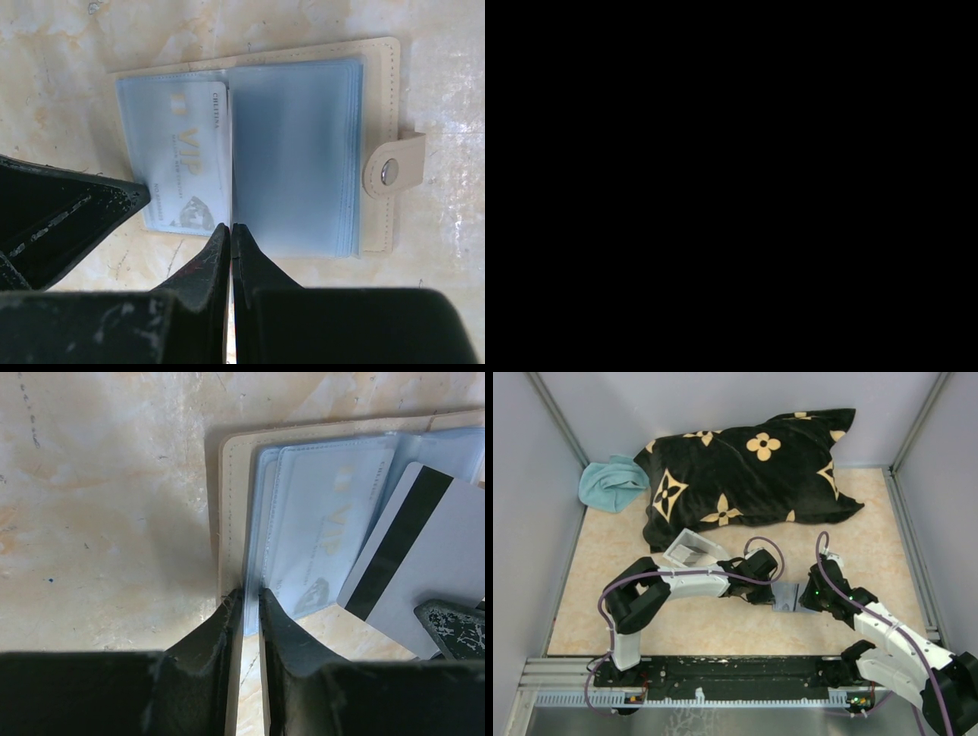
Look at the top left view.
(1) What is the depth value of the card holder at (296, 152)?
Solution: The camera is 17 centimeters from the card holder at (296, 152).
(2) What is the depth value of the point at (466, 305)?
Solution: The camera is 16 centimeters from the point at (466, 305).
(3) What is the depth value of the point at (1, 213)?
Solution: The camera is 14 centimeters from the point at (1, 213).
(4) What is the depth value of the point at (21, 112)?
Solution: The camera is 23 centimeters from the point at (21, 112).
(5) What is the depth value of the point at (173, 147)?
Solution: The camera is 19 centimeters from the point at (173, 147).
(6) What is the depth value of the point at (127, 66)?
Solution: The camera is 19 centimeters from the point at (127, 66).
